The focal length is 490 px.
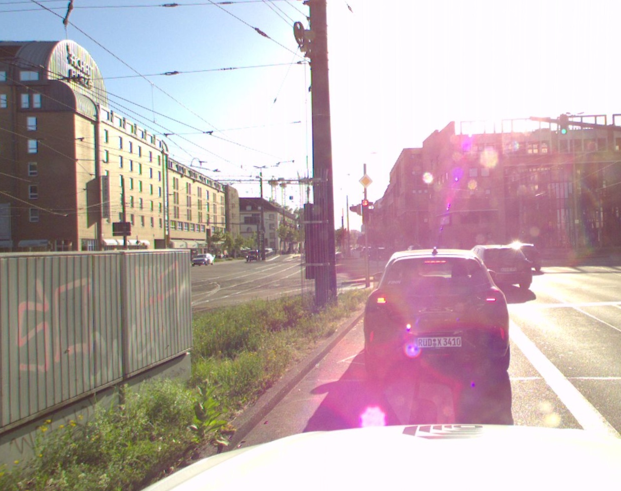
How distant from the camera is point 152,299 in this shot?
511cm

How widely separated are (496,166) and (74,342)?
239ft

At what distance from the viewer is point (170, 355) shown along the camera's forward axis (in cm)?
535

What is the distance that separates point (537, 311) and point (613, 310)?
1.63 m

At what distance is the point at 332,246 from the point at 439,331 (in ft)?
20.9

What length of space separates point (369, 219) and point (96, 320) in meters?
14.4

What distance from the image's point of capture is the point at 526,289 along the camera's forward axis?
558 inches

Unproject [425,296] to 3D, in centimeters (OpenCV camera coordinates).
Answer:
(131, 56, 535)

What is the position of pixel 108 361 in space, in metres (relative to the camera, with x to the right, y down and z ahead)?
(-1.52, 0.92, 4.49)

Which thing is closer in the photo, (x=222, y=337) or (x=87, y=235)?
(x=222, y=337)

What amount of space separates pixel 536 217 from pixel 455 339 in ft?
226

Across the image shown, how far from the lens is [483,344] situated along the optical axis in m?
5.18

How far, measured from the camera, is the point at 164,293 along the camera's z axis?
210 inches

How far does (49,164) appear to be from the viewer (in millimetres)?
69474

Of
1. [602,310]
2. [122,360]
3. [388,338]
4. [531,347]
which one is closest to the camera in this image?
[122,360]

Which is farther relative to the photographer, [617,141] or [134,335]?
[617,141]

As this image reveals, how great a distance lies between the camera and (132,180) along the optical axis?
279 ft

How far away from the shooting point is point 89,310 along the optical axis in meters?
4.33

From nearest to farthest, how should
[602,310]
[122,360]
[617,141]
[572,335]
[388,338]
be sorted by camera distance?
[122,360] < [388,338] < [572,335] < [602,310] < [617,141]

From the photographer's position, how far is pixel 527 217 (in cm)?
6700

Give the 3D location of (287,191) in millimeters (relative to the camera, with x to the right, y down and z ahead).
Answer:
(-1431, -4303, 41860)

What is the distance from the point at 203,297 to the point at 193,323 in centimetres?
1400

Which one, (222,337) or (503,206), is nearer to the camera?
(222,337)
